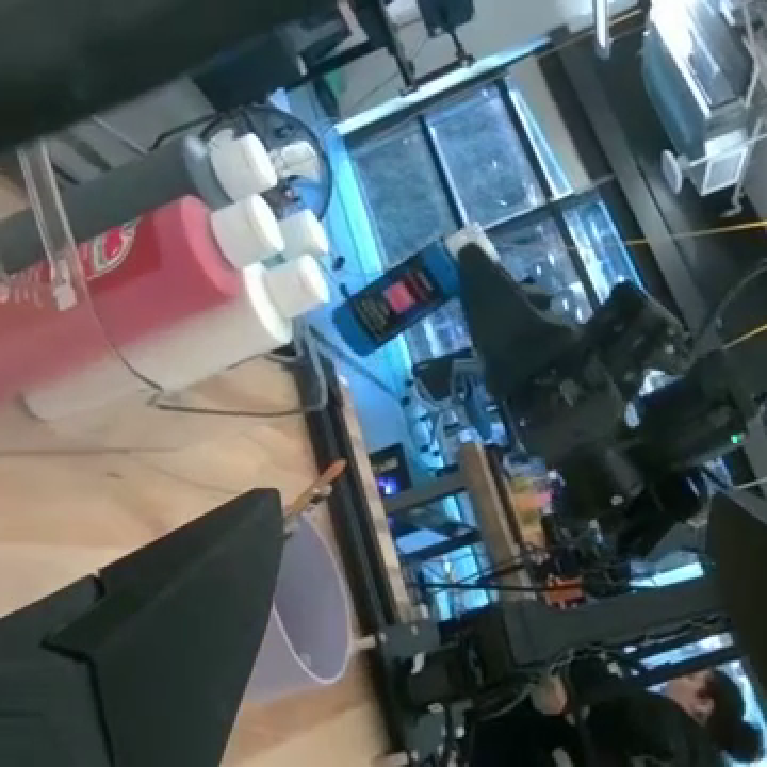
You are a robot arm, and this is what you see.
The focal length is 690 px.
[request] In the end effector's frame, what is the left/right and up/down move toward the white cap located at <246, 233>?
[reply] Left: 10 cm / up: 2 cm.
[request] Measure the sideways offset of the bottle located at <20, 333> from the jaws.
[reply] Left: 20 cm.
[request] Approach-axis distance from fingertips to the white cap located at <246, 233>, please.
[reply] Approximately 20 cm.
